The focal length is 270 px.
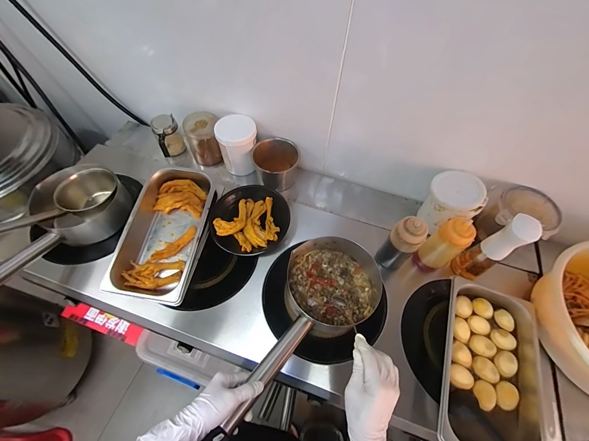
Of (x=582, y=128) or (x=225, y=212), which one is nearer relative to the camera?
(x=225, y=212)

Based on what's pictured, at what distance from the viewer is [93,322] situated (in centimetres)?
89.6

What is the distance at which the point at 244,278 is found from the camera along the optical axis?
664mm

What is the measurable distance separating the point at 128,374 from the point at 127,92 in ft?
4.10

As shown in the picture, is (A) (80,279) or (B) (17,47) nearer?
(A) (80,279)

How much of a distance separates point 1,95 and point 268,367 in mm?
1575

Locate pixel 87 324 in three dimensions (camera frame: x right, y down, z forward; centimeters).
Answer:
(-68.6, 34.6, 89.9)

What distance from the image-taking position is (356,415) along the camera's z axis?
1.235 feet

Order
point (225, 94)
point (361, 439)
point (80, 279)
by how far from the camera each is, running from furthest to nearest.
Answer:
point (225, 94) → point (80, 279) → point (361, 439)

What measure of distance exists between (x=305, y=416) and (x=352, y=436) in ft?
3.14

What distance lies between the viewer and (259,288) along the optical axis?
1087 millimetres

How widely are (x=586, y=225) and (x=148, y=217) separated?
1.40m

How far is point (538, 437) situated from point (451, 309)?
0.792 ft

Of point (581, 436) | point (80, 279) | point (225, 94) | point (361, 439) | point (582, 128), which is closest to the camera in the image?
point (361, 439)

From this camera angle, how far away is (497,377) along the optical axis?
539mm

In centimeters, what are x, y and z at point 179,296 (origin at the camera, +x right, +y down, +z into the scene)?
(-24.1, 15.9, 56.6)

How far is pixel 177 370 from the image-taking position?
30.79 inches

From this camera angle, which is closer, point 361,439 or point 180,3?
point 361,439

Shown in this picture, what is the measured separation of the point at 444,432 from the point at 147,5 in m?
1.57

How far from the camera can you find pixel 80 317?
35.13 inches

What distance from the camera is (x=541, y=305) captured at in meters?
0.62

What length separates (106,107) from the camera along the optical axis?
1116mm

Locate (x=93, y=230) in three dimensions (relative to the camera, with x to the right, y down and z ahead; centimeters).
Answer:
(-50.9, 2.6, 68.6)
